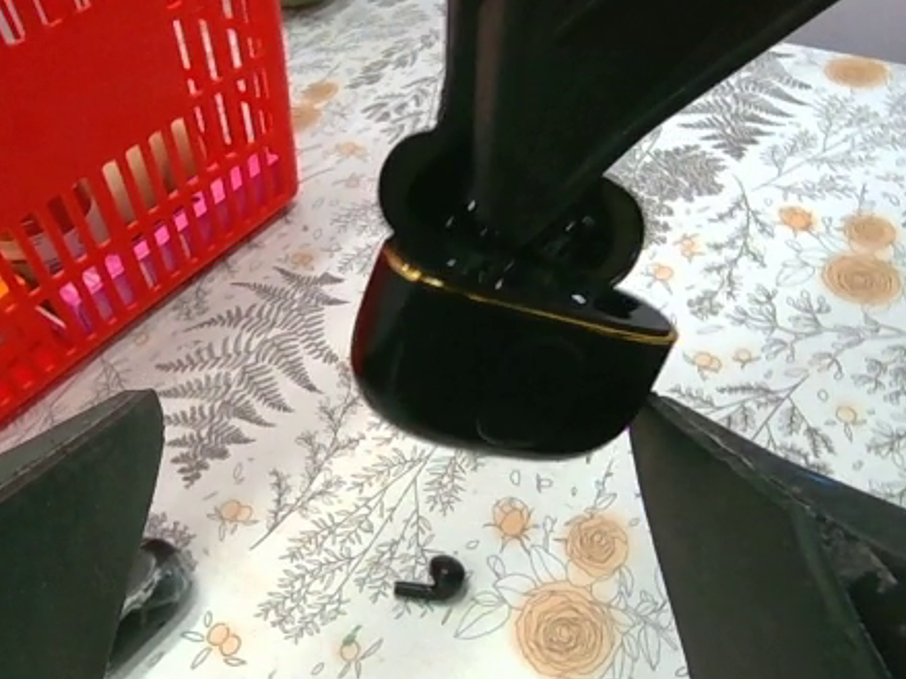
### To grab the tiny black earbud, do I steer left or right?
Right

